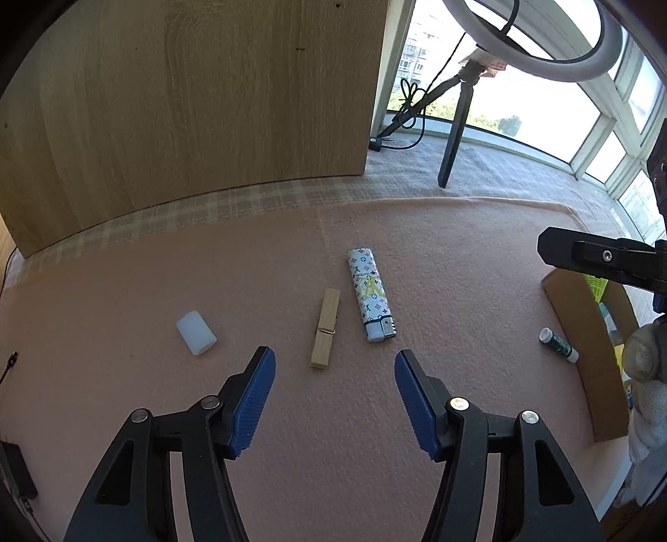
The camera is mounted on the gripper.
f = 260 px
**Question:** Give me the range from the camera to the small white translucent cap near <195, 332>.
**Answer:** Approx. 16.6 cm

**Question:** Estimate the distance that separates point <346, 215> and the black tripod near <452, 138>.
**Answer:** Approx. 19.8 cm

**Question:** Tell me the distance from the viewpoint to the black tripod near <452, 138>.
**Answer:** Approx. 28.1 cm

